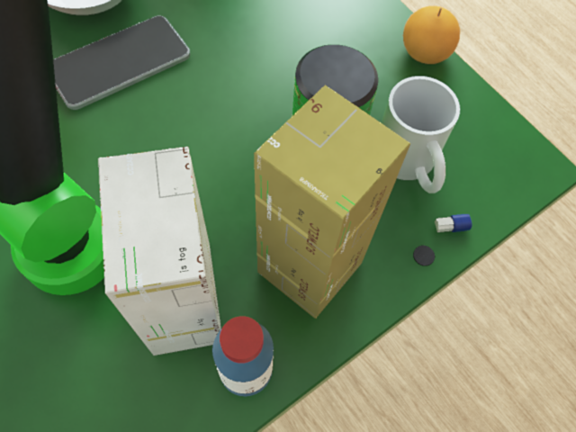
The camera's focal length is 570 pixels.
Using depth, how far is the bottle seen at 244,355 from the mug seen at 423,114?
32.3 centimetres
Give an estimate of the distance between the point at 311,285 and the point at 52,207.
20.0 centimetres
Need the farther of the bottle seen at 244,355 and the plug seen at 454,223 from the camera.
the plug
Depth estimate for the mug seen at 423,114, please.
58.4 centimetres
